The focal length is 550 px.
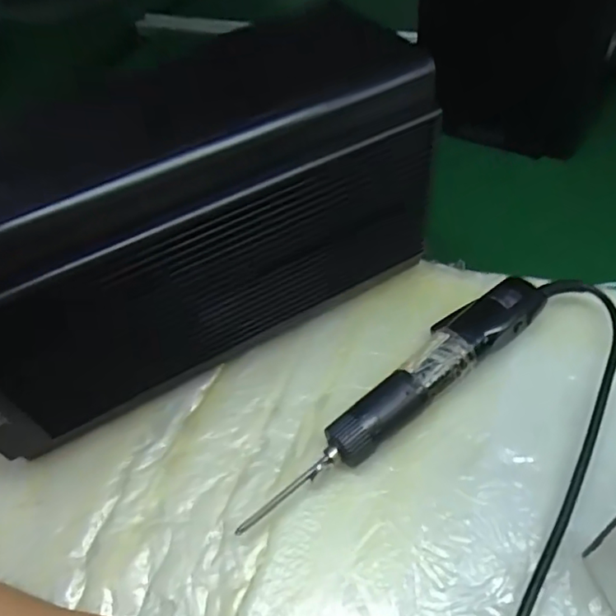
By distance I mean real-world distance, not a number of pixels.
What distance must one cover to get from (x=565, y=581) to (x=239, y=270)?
10.76 inches

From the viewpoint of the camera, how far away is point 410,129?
0.353m

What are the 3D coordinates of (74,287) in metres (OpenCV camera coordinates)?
(-0.131, -0.011, 0.309)

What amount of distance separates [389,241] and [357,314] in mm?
78

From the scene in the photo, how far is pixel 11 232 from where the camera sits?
0.947ft

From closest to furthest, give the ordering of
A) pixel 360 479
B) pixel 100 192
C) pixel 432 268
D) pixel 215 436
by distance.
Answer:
pixel 100 192, pixel 360 479, pixel 215 436, pixel 432 268

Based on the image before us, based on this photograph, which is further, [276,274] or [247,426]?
[247,426]

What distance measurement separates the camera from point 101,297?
324 mm

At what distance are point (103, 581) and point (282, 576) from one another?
119 mm

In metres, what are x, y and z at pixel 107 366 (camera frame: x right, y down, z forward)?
(-0.130, 0.038, 0.357)

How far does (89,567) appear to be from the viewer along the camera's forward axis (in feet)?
1.186

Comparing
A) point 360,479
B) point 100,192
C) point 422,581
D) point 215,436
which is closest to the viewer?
point 100,192

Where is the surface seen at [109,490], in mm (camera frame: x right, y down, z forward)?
(-143, 131, 395)

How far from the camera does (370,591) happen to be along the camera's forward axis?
33.1 centimetres

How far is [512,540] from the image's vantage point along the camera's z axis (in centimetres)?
34.3

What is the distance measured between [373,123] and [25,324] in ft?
0.778

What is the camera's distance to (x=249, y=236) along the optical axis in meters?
0.348

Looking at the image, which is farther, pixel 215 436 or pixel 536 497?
pixel 215 436

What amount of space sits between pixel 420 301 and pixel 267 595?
25.4 cm

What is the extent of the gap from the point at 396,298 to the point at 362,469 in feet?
0.514

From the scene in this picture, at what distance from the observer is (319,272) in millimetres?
403

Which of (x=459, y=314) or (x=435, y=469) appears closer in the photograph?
(x=435, y=469)

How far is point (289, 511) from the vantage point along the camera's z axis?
1.194 feet
